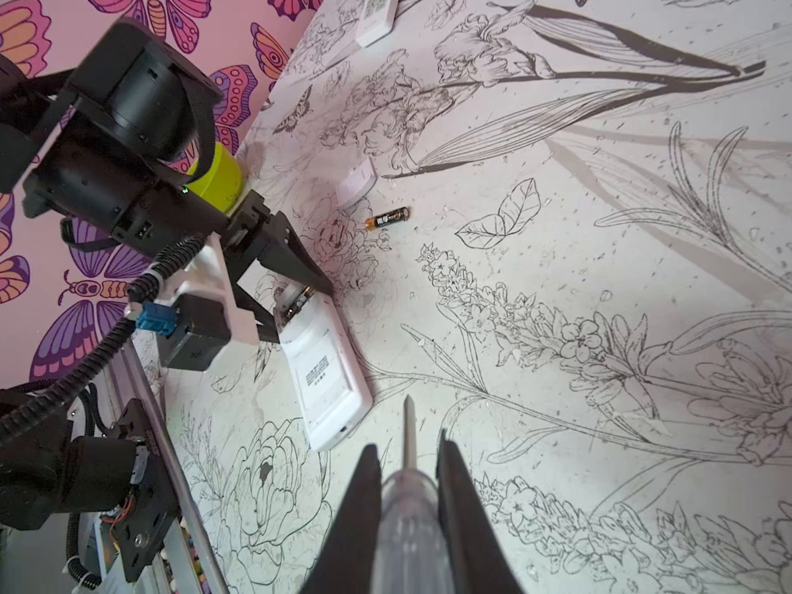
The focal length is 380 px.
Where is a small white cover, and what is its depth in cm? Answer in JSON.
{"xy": [356, 186], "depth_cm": 38.5}
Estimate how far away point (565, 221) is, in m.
0.238
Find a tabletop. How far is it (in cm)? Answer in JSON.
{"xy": [694, 225], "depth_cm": 19.5}
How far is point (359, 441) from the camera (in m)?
0.265
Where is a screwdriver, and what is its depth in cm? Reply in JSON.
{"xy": [410, 522], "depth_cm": 6.8}
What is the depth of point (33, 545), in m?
0.490
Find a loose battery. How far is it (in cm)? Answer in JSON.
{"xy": [387, 220], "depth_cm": 32.8}
